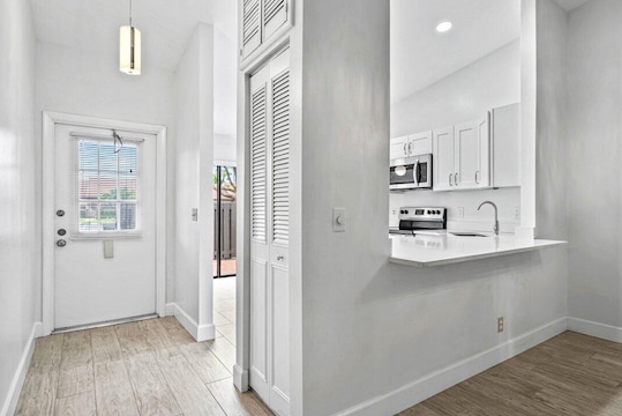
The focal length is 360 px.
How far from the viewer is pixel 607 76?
2986 mm

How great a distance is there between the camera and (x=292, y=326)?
1719 mm

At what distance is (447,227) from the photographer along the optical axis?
14.4ft

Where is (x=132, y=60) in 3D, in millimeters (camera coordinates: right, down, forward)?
(-1127, -932, 2391)

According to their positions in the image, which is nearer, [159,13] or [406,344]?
[406,344]

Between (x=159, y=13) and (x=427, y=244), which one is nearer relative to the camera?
(x=427, y=244)

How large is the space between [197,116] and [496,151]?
2.86 m

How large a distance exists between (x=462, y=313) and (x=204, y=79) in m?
2.81

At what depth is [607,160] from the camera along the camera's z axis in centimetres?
298

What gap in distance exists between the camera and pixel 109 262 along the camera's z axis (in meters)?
3.79

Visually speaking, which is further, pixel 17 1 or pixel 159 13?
pixel 159 13

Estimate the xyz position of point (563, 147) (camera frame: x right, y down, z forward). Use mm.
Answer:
(2354, -564, 3227)

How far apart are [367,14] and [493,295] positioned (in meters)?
1.99

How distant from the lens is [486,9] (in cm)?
320

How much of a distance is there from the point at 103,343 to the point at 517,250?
3.32m

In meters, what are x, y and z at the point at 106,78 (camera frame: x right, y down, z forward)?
(-2.01, -1.28, 3.74)

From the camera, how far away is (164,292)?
3.96m

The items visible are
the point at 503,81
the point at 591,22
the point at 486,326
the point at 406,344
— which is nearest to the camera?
the point at 406,344

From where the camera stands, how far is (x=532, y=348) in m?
2.81

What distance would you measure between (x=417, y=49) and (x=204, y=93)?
2205 millimetres

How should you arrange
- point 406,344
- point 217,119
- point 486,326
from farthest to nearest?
point 217,119, point 486,326, point 406,344

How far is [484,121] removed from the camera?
3.59 meters

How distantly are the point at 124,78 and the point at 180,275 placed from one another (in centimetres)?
208
